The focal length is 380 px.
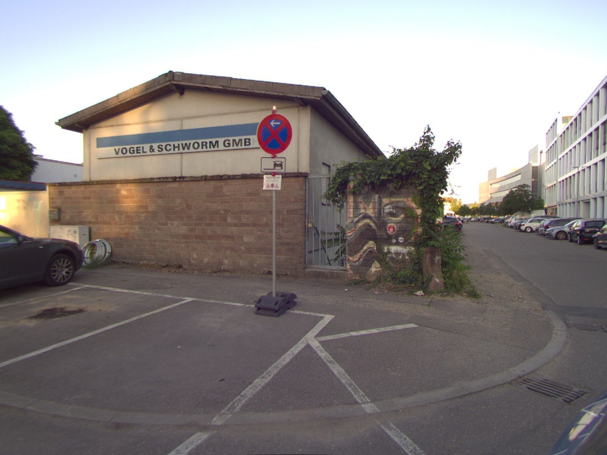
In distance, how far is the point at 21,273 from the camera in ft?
21.8

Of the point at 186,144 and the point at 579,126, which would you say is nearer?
the point at 186,144

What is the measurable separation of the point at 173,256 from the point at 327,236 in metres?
3.98

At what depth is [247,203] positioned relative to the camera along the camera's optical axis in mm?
8689

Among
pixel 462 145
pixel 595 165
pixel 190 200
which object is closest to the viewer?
pixel 462 145

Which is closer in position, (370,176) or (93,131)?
(370,176)

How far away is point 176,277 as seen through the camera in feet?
26.9

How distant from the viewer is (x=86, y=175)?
35.7 ft

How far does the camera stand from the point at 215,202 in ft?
29.5

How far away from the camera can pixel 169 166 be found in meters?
9.88

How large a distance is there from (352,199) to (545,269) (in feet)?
25.5

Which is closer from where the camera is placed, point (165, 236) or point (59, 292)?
point (59, 292)

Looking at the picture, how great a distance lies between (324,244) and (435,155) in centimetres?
342

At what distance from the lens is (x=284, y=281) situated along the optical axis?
25.6 ft

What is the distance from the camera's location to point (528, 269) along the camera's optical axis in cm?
1184

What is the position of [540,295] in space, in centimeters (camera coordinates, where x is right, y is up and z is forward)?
(484, -135, 789)

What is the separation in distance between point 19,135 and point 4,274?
1548cm

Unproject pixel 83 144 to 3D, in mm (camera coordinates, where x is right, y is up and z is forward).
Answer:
(-6473, 2362, 10846)

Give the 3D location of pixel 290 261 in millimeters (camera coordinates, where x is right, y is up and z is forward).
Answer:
(-286, -726, 8338)

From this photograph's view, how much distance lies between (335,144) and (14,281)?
7.85m

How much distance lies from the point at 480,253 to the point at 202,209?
11580 millimetres

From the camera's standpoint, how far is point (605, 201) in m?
37.1

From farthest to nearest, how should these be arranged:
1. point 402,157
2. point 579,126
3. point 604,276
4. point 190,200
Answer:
point 579,126, point 604,276, point 190,200, point 402,157
